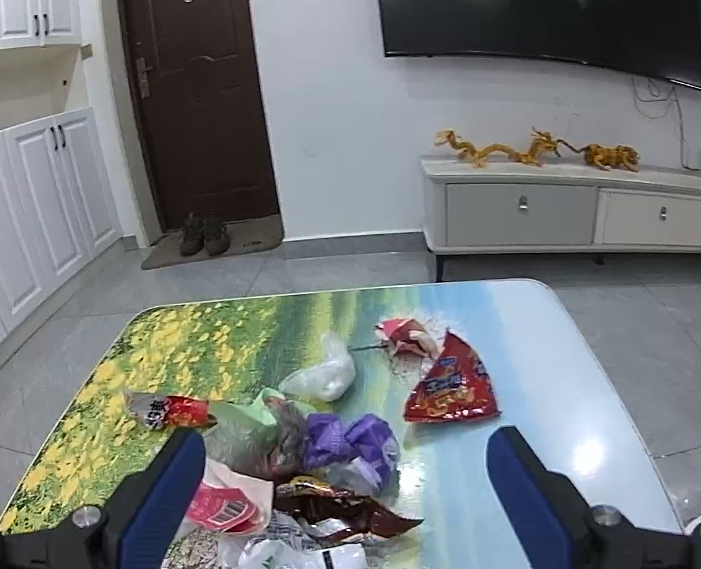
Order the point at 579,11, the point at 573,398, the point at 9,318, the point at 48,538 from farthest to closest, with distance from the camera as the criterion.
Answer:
the point at 9,318
the point at 579,11
the point at 573,398
the point at 48,538

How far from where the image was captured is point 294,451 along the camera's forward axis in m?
0.268

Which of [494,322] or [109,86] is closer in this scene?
[494,322]

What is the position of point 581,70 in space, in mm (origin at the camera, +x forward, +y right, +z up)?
(1325, 925, 883)

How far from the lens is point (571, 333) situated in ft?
1.343

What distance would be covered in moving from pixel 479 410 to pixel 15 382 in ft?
5.568

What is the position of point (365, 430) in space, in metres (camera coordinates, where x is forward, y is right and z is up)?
(0.273, 0.011, -0.100)

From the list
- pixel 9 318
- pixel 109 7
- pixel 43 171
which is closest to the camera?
pixel 9 318

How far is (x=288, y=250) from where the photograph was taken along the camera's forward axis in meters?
1.835

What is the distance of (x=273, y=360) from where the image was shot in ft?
1.414

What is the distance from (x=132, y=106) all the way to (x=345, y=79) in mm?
1452

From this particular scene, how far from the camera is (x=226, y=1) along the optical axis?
71.64 inches

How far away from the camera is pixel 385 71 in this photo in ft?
4.704

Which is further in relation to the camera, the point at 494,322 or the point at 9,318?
the point at 9,318

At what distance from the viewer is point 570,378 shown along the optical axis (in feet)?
1.147

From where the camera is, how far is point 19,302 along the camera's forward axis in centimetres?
142.5

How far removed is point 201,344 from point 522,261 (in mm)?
1421

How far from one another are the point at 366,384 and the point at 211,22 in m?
2.305

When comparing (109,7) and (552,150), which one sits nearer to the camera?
(552,150)

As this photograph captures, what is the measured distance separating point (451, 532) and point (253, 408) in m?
0.170

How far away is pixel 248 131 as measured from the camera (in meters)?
2.163

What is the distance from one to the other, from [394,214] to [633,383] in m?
1.133

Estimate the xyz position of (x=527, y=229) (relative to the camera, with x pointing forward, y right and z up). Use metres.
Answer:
(1.370, 0.623, 0.204)
